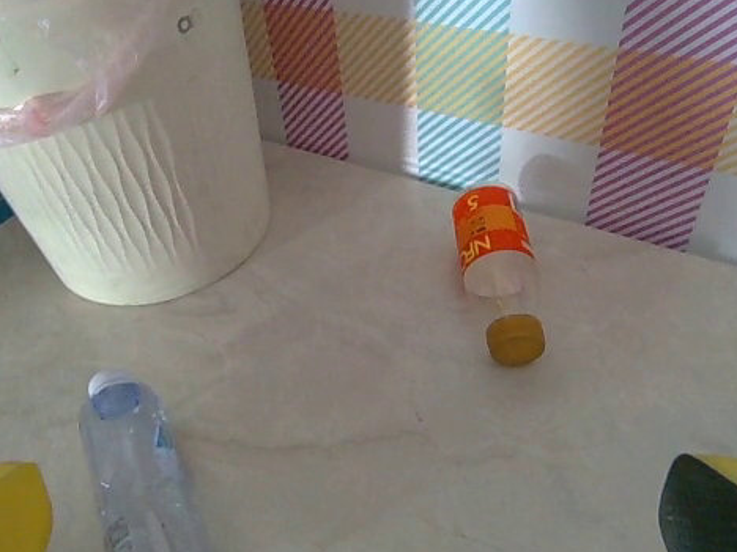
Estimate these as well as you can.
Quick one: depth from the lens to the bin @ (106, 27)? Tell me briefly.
It's about 37.6 cm away.
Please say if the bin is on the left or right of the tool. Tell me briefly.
Looks like left.
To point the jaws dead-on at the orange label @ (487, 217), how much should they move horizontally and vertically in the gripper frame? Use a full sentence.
The gripper should go 11.0 cm to the right and 11.7 cm down.
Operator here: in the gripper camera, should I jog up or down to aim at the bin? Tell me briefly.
Should be up.
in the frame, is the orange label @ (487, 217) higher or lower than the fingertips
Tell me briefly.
The orange label @ (487, 217) is higher in the frame.
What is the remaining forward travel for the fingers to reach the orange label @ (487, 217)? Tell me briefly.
Roughly 39.2 cm.
